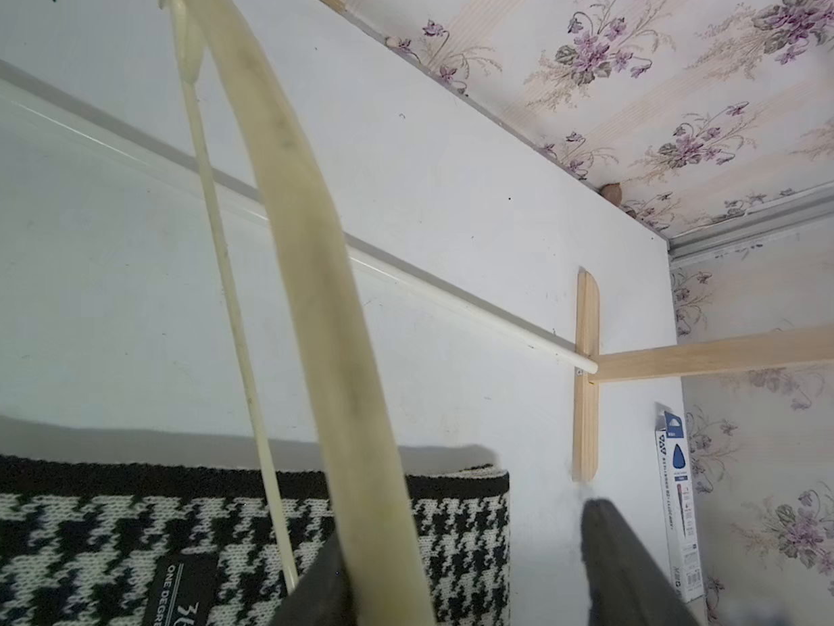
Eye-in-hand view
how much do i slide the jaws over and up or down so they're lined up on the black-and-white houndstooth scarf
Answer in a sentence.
Go 20.0 centimetres to the left and 11.0 centimetres down.

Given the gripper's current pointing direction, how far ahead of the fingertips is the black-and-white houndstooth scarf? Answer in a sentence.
I'd say 6.5 centimetres.

